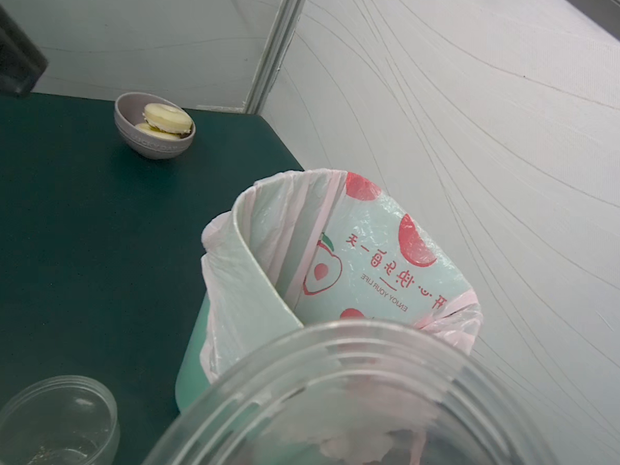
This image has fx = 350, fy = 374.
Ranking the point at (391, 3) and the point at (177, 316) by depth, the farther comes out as the point at (391, 3).
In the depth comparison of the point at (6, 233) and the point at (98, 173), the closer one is the point at (6, 233).
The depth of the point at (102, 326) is seventeen inches.
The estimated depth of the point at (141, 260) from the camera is twenty-one inches.
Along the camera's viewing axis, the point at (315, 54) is thirty-three inches out.
